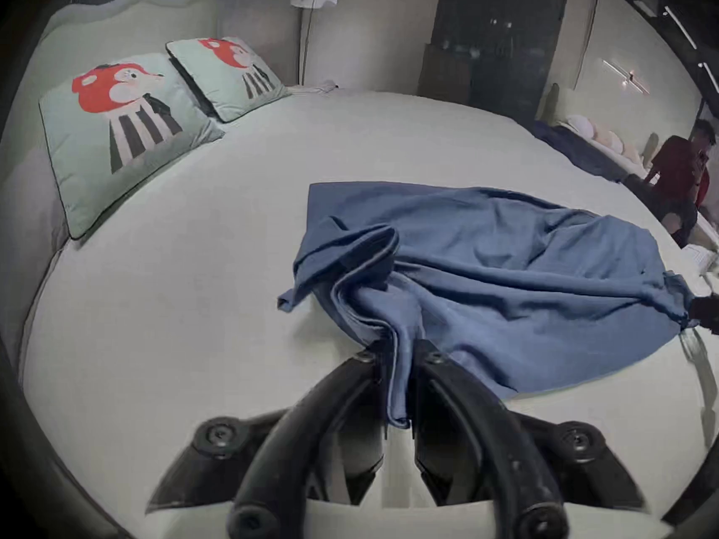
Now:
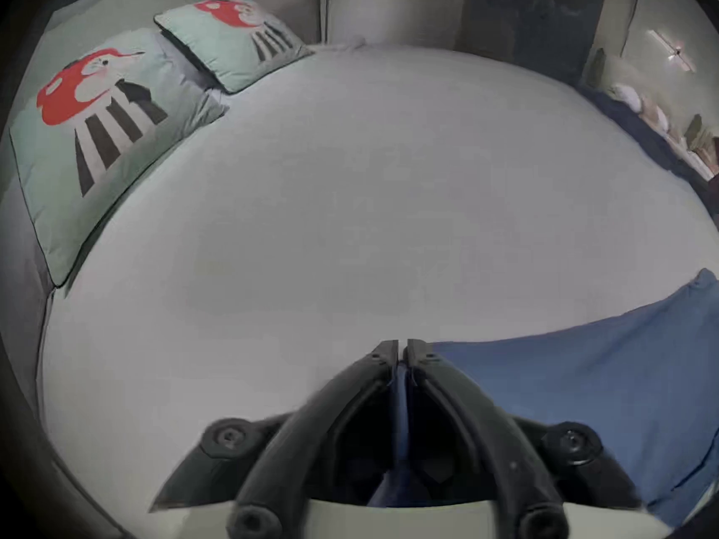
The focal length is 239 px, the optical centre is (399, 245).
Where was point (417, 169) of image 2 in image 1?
[357, 174]
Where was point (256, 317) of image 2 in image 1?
[249, 242]
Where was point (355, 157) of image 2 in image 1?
[318, 167]
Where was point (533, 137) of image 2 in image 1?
[452, 155]
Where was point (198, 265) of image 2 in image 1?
[210, 221]
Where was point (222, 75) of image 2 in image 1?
[218, 106]
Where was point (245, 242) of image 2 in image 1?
[244, 208]
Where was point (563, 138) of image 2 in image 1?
[482, 155]
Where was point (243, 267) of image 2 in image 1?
[243, 220]
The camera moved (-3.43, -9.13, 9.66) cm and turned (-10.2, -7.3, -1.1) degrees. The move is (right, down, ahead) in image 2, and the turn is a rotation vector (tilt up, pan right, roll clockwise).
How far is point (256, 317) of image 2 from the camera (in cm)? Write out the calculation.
Match in image 1: (249, 242)
Lens distortion: too large to triangulate
Depth by eye ≈ 13.1 cm
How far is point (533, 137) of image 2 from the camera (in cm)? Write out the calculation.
Match in image 1: (452, 155)
Lens distortion: too large to triangulate
Depth by eye ≈ 29.5 cm
